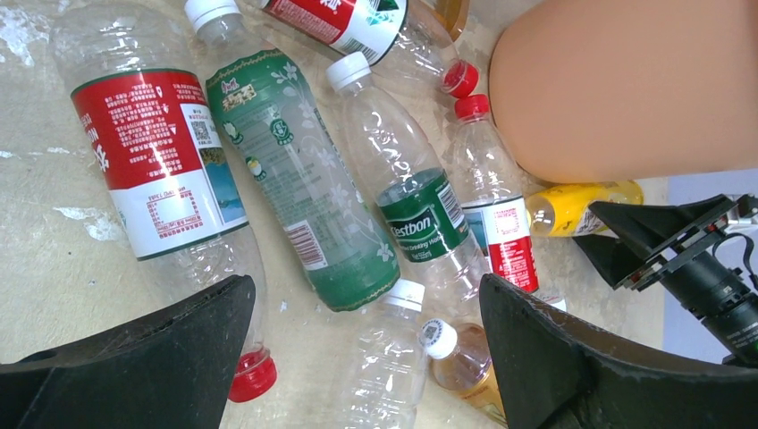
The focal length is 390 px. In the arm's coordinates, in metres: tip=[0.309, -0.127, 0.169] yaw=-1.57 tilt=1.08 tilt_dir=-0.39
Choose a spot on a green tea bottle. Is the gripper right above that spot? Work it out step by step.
Green tea bottle: at (261, 102)
Spot straight below the gripper: (246, 271)
Offset right in the image ≈ -0.014 m (measured parallel to the ground, though from here the point appears right of the landing spot)
Offset up in the image ≈ 0.099 m
Image right, in the arm's axes = (cos(yaw), sin(yaw)) = (cos(-1.57), sin(-1.57)) = (0.001, -1.000)
Image up, in the arm's axes = (-sin(yaw), cos(yaw)) = (1.000, 0.001)
Move = offset right × image right + offset up × image up = -0.014 × (0.001, -1.000) + 0.099 × (1.000, 0.001) = (0.099, 0.014) m
New position = tip + move = (0.309, -0.127) + (0.099, 0.014) = (0.408, -0.113) m
Length of the move = √(0.099² + 0.014²) = 0.100 m
Lined up (within 0.02 m)? 0.100 ≥ 0.02, so no
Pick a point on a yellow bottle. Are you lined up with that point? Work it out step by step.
Yellow bottle: at (561, 218)
Spot straight below the gripper: (246, 271)
Offset right in the image ≈ 0.333 m
Offset up in the image ≈ 0.056 m
Image right, in the arm's axes = (cos(yaw), sin(yaw)) = (cos(-1.57), sin(-1.57)) = (0.001, -1.000)
Image up, in the arm's axes = (-sin(yaw), cos(yaw)) = (1.000, 0.001)
Move = offset right × image right + offset up × image up = 0.333 × (0.001, -1.000) + 0.056 × (1.000, 0.001) = (0.056, -0.333) m
New position = tip + move = (0.309, -0.127) + (0.056, -0.333) = (0.365, -0.460) m
Length of the move = √(0.056² + (-0.333)²) = 0.338 m
Lined up (within 0.02 m)? 0.338 ≥ 0.02, so no
